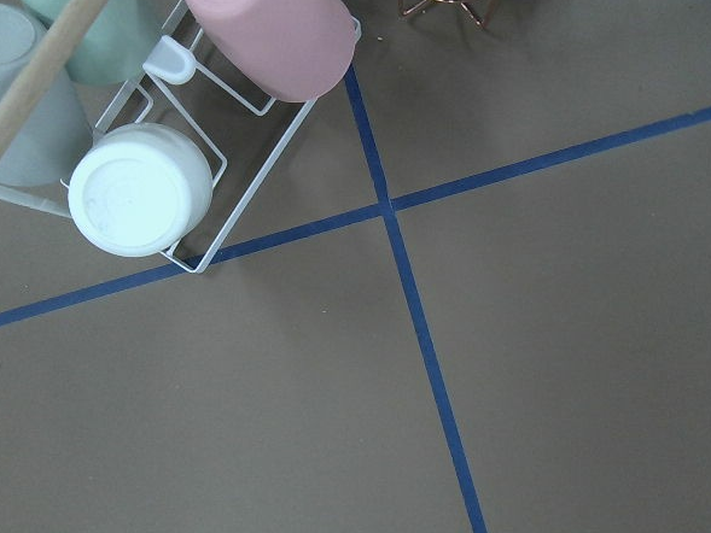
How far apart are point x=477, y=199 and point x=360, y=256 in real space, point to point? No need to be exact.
approx. 10cm
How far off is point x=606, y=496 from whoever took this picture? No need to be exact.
approx. 40cm
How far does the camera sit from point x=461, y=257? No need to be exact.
approx. 42cm
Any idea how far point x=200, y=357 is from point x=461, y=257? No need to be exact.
approx. 21cm
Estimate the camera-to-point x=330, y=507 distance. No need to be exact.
approx. 42cm
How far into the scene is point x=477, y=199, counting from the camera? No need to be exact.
approx. 42cm
